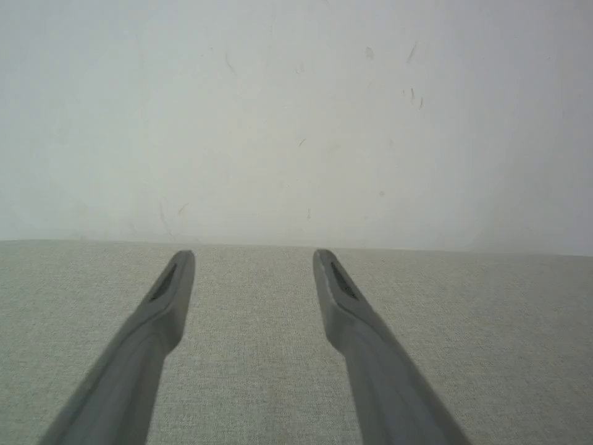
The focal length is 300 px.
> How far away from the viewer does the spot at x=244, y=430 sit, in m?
0.190 meters
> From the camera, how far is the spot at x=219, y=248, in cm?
40.6 centimeters
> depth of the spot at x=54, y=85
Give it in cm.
41.0 centimeters
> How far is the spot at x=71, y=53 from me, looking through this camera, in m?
0.394 meters
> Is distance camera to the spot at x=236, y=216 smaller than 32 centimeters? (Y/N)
N
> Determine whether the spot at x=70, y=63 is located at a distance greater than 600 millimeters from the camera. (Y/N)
N
